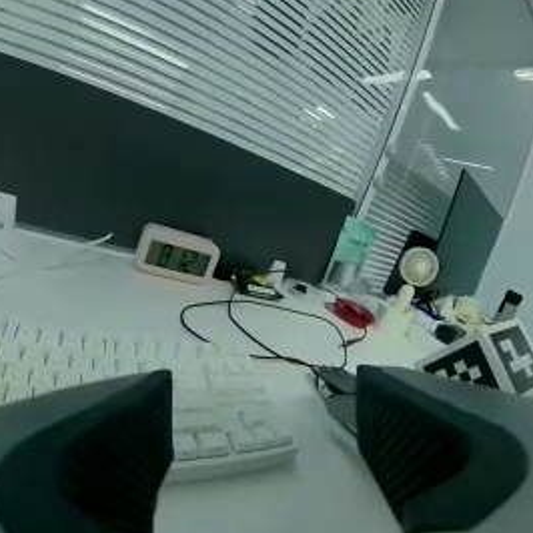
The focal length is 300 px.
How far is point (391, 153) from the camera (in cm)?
80.5
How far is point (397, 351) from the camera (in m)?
0.576
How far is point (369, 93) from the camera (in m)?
0.757
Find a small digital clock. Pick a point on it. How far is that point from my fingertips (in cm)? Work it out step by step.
Where the fingertips would meet: pixel (295, 367), depth ~ 11.0 cm
Small digital clock: pixel (167, 253), depth ~ 48.8 cm
Forward = object depth - fingertip depth = 48.8 - 11.0 = 37.8 cm
Right of the fingertips ~ -18.7 cm
Down from the fingertips ~ -1.1 cm
Total distance = sqrt(forward**2 + right**2 + down**2) = sqrt(37.8**2 + (-18.7)**2 + (-1.1)**2) = 42.2 cm
